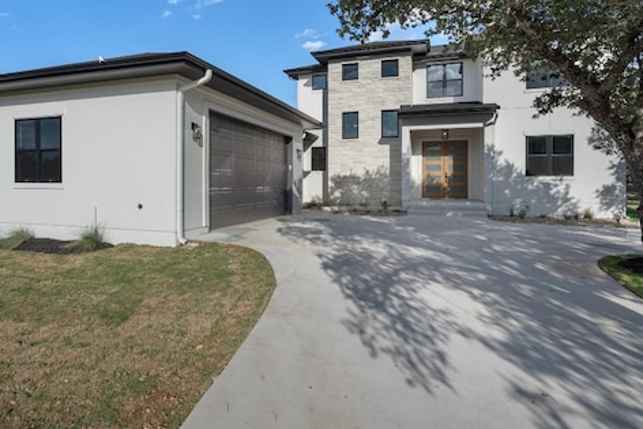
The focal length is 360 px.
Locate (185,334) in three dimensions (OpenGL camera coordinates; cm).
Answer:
(-137, -119, -363)

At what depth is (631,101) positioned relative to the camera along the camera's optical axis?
6951 millimetres

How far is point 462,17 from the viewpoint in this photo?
249 inches

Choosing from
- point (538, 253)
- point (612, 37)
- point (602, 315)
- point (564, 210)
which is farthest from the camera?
point (564, 210)

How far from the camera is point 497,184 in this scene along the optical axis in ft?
46.5

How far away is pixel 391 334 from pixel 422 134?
1408 centimetres

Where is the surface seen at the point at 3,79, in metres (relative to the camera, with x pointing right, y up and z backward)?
(-7.26, 3.07, -7.51)

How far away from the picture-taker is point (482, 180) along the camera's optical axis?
1511 cm

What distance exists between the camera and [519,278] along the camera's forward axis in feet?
18.4

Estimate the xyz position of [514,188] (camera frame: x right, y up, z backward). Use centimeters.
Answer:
(713, 103, -1413)

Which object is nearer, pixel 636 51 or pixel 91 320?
pixel 91 320

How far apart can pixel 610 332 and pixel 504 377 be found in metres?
1.65

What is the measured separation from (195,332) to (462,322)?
110 inches

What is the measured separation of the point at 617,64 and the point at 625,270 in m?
3.18

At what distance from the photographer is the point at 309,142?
17.4m

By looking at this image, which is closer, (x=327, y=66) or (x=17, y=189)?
(x=17, y=189)

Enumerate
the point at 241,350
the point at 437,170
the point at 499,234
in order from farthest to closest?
the point at 437,170 > the point at 499,234 > the point at 241,350

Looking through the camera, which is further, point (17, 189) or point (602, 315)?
point (17, 189)

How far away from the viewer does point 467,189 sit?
640 inches

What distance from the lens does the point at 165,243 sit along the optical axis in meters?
7.35

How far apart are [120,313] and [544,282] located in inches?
219

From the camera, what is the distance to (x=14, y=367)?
295cm

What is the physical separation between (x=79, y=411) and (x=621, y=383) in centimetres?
394
